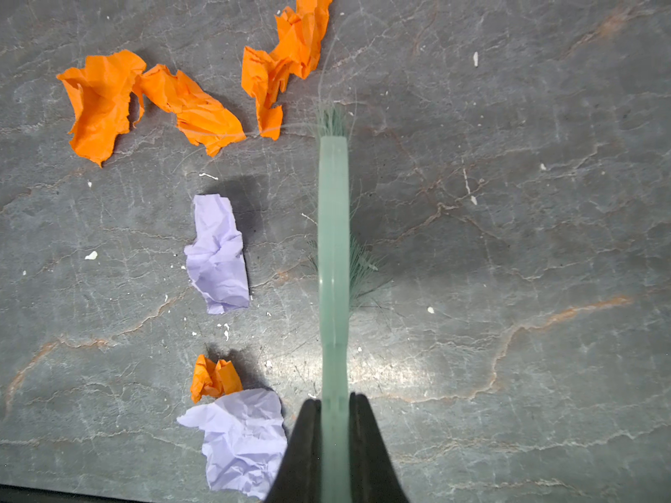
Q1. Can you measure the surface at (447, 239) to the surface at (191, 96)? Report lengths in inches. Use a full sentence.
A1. The 3D distance between the surface at (447, 239) and the surface at (191, 96) comes to 8.3 in.

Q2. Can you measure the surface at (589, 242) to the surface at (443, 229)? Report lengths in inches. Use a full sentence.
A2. The 3D distance between the surface at (589, 242) and the surface at (443, 229) comes to 3.7 in.

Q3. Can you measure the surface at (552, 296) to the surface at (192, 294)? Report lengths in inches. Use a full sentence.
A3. The 3D distance between the surface at (552, 296) and the surface at (192, 294) comes to 10.2 in.

